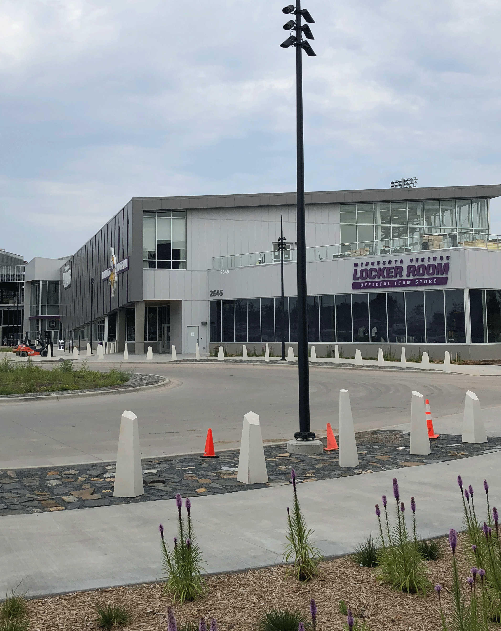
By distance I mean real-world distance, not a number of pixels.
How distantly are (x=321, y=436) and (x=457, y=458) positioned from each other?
2912 millimetres

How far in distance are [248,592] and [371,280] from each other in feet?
115

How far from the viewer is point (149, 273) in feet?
162

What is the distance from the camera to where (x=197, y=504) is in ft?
22.0

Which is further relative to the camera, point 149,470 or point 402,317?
point 402,317

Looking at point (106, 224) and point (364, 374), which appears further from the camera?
point (106, 224)

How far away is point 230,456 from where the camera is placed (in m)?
9.54

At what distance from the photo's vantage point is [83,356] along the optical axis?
51852mm

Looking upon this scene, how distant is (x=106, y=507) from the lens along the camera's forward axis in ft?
21.8

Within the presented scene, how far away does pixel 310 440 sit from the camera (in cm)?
1000

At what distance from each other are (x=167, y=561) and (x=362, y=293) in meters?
35.7

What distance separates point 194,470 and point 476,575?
18.1 feet

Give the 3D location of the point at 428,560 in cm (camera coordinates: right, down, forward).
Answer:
(133, 183, 488)

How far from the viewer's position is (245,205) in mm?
52234

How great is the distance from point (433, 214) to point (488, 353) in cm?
2367

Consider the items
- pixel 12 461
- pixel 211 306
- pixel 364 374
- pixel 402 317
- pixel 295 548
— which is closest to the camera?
pixel 295 548

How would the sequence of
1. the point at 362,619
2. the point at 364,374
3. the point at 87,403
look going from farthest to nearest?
the point at 364,374 > the point at 87,403 > the point at 362,619

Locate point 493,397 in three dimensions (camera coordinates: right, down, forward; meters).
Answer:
(6.72, 2.27, 18.01)

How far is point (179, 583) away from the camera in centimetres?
420

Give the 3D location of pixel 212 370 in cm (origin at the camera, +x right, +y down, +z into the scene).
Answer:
(-184, 263, 3156)

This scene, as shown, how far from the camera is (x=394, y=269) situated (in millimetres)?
37273

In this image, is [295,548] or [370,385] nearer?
[295,548]

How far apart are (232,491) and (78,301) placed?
71.5 meters
